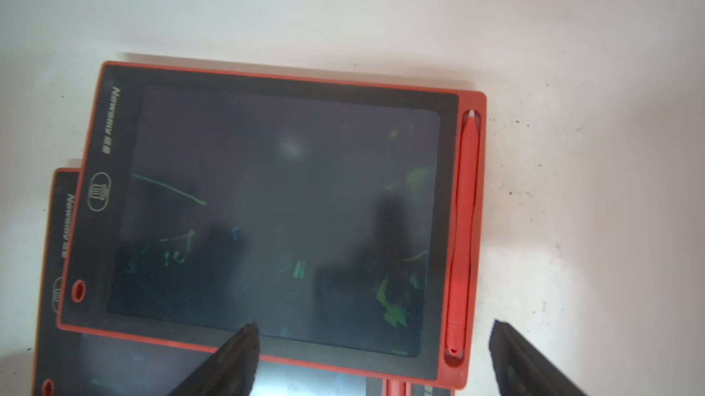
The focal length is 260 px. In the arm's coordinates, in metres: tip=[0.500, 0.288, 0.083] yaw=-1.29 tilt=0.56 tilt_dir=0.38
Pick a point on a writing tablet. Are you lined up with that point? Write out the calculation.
Writing tablet: at (270, 193)
Going straight down, the gripper lands at: (378, 304)
Gap right in the picture: about -0.062 m
Gap up in the picture: about 0.053 m
Picture right, in the arm's axes = (cos(yaw), sin(yaw)) = (cos(-1.29), sin(-1.29)) = (0.277, -0.961)
Picture up, in the arm's axes = (-sin(yaw), cos(yaw)) = (0.961, 0.277)
Move = gap right * picture right + gap up * picture up = -0.062 * (0.277, -0.961) + 0.053 * (0.961, 0.277) = (0.034, 0.074) m
Target = tip + move = (0.500, 0.288) + (0.034, 0.074) = (0.534, 0.362) m
Distance to move = sqrt(0.034^2 + 0.074^2) = 0.081 m
Lined up (within 0.02 m)? 0.081 >= 0.02, so no
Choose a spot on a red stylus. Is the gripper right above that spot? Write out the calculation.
Red stylus: at (469, 137)
Going straight down, the gripper lands at: (378, 304)
Gap right in the picture: about 0.046 m
Gap up in the picture: about 0.080 m
Picture right, in the arm's axes = (cos(yaw), sin(yaw)) = (cos(-1.29), sin(-1.29)) = (0.277, -0.961)
Picture up, in the arm's axes = (-sin(yaw), cos(yaw)) = (0.961, 0.277)
Move = gap right * picture right + gap up * picture up = 0.046 * (0.277, -0.961) + 0.080 * (0.961, 0.277) = (0.090, -0.022) m
Target = tip + move = (0.500, 0.288) + (0.090, -0.022) = (0.590, 0.266) m
Distance to move = sqrt(0.090^2 + (-0.022)^2) = 0.093 m
Lined up (within 0.02 m)? 0.093 >= 0.02, so no
